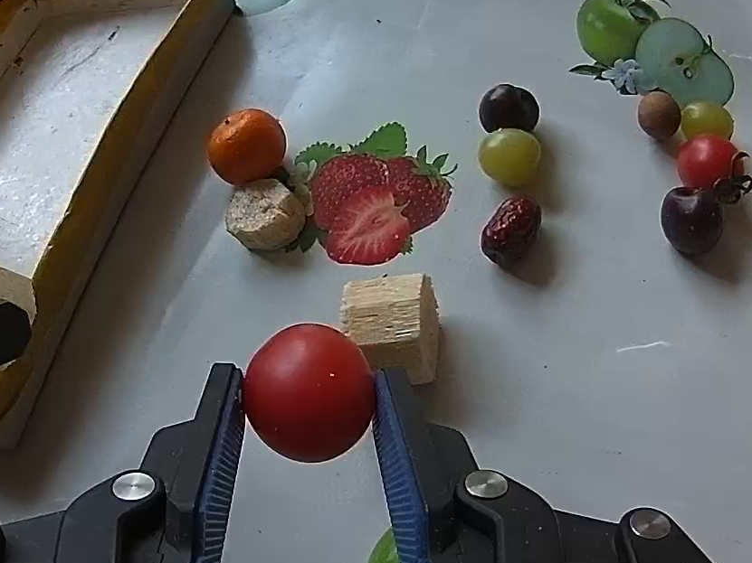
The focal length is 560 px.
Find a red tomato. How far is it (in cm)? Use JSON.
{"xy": [307, 396], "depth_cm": 10.6}
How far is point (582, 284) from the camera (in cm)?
19.4
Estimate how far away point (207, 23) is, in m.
0.297
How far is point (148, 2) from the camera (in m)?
0.350
